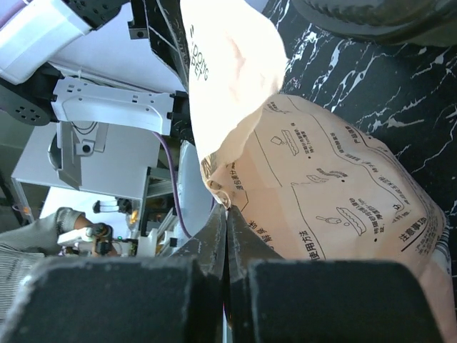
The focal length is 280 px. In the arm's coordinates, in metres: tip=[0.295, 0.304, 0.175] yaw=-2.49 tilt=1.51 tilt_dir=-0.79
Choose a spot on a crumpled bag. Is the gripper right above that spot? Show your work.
Crumpled bag: pixel (335, 200)
Where the gripper would land: (258, 216)
Offset right in the image ≈ 0.020 m
Offset up in the image ≈ 0.010 m
Image right, in the arm's axes = (cos(yaw), sin(yaw)) = (cos(-2.49), sin(-2.49)) = (-0.795, -0.606)
Image up, in the arm's axes = (-sin(yaw), cos(yaw)) = (0.606, -0.795)
Move = offset right · image right + offset up · image up = 0.020 · (-0.795, -0.606) + 0.010 · (0.606, -0.795) = (-0.010, -0.020) m
Goal = tip + move = (0.295, 0.304) + (-0.010, -0.020) = (0.285, 0.284) m
Length of the move = √((-0.010)² + (-0.020)²) = 0.022 m
Lined up (within 0.02 m)? 0.022 ≥ 0.02, so no
